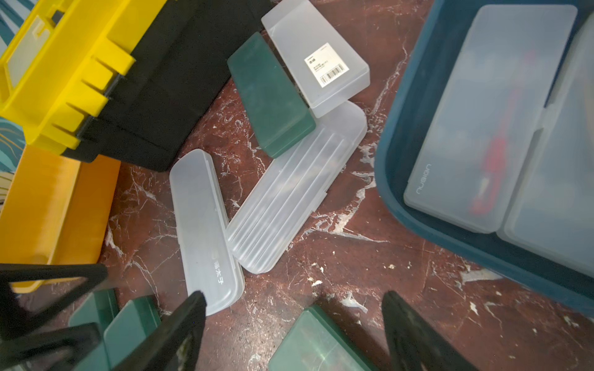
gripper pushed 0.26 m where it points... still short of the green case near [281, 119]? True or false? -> false
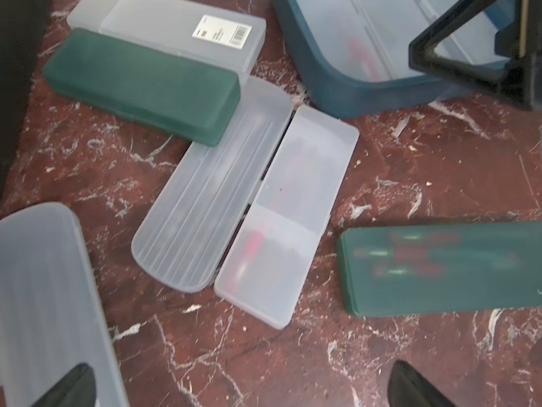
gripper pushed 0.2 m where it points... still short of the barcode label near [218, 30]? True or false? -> true
